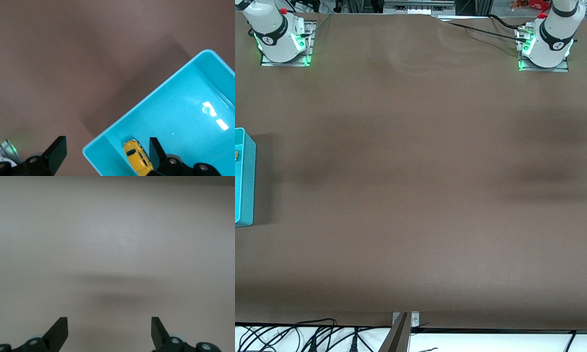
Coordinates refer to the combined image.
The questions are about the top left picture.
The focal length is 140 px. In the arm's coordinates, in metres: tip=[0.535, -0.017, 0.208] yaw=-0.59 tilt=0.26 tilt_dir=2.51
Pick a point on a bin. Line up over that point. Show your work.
Bin: at (176, 110)
Where the gripper would land: (133, 103)
Gap right in the image ≈ 0.101 m
Gap up in the image ≈ -0.012 m
Image right, in the arm's axes = (cos(yaw), sin(yaw)) = (cos(-0.59), sin(-0.59)) = (0.831, -0.556)
Image up, in the arm's axes = (-sin(yaw), cos(yaw)) = (0.556, 0.831)
Move = gap right × image right + gap up × image up = 0.101 × (0.831, -0.556) + (-0.012) × (0.556, 0.831) = (0.077, -0.066) m
New position = tip + move = (0.535, -0.017) + (0.077, -0.066) = (0.612, -0.083) m
Length of the move = √(0.077² + (-0.066)²) = 0.101 m
Lined up to begin with (within 0.02 m)? 0.101 ≥ 0.02, so no
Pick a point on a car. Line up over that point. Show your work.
Car: at (138, 158)
Where the gripper would land: (133, 103)
Gap right in the image ≈ 0.014 m
Gap up in the image ≈ -0.128 m
Image right, in the arm's axes = (cos(yaw), sin(yaw)) = (cos(-0.59), sin(-0.59)) = (0.831, -0.556)
Image up, in the arm's axes = (-sin(yaw), cos(yaw)) = (0.556, 0.831)
Move = gap right × image right + gap up × image up = 0.014 × (0.831, -0.556) + (-0.128) × (0.556, 0.831) = (-0.060, -0.114) m
New position = tip + move = (0.535, -0.017) + (-0.060, -0.114) = (0.475, -0.131) m
Length of the move = √((-0.060)² + (-0.114)²) = 0.129 m
Lined up to begin with (within 0.02 m)? 0.129 ≥ 0.02, so no
